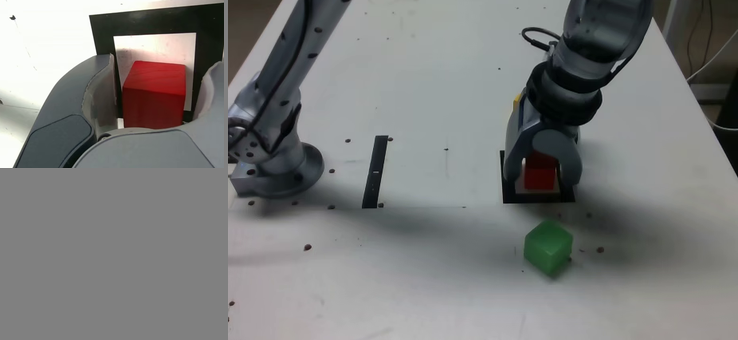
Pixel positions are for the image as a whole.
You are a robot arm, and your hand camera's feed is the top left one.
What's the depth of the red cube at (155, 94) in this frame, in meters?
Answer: about 0.116 meters
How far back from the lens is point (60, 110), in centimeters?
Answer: about 7.9 centimeters
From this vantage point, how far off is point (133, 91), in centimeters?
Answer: about 12.1 centimeters
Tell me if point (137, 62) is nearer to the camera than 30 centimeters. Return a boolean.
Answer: true
